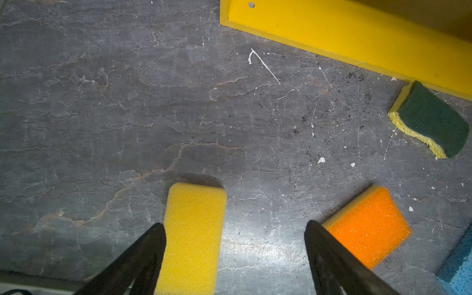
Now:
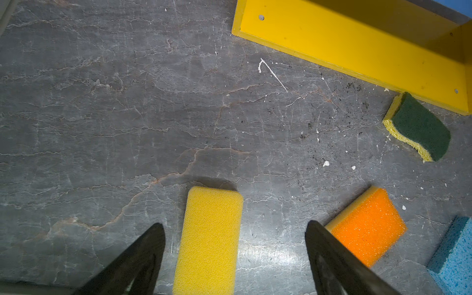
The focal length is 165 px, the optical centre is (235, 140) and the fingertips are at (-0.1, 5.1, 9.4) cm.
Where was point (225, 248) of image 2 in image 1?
[207, 247]
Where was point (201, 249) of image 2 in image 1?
[182, 246]
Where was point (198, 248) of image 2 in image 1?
[178, 246]
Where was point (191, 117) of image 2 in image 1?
[177, 112]
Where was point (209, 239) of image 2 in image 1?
[189, 237]
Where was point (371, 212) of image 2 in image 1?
[370, 213]
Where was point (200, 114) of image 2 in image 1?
[186, 109]
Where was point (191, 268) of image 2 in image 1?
[171, 266]
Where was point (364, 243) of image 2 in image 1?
[361, 247]
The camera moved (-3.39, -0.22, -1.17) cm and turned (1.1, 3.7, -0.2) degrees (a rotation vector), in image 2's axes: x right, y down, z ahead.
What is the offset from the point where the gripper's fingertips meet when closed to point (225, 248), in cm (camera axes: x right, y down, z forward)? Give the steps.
In image 1: (207, 247)
Lens distortion: small
With the camera's turn undone = (207, 247) rotated by (-1.1, -3.7, 0.2) degrees = (195, 253)
Shift in x = 195 - 225 = -30 px
Pixels from centre = 195 - 235 = -40 px
Depth = (focal length · move right - pixels from centre · move ahead) / shift = (165 · (-3.39) - (-40) · (-1.17)) / (-30) = (-559.35 - 46.8) / (-30) = -606.15 / (-30) = 20.2 cm
Right of the camera ≈ -1.2 cm
Down from the camera ≈ 12.4 cm
Offset = (right, down, depth) - fingertips = (-1.2, 12.4, 20.2) - (-0.1, 5.1, 9.4) = (-1.1, 7.3, 10.8) cm
Between the fingers? no
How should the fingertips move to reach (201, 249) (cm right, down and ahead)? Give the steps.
In image 1: (182, 246)
Lens distortion: small
With the camera's turn undone = (182, 246) rotated by (-1.1, -3.7, 0.2) degrees = (169, 253)
Shift in x = 169 - 201 = -32 px
Pixels from centre = 169 - 235 = -66 px
Depth = (focal length · move right - pixels from centre · move ahead) / shift = (165 · (-3.39) - (-66) · (-1.17)) / (-32) = (-559.35 - 77.22) / (-32) = -636.57 / (-32) = 19.9 cm
Right of the camera ≈ -4.1 cm
Down from the camera ≈ 12.3 cm
Offset = (right, down, depth) - fingertips = (-4.1, 12.3, 19.9) - (-0.1, 5.1, 9.4) = (-4.0, 7.2, 10.5) cm
Between the fingers? no
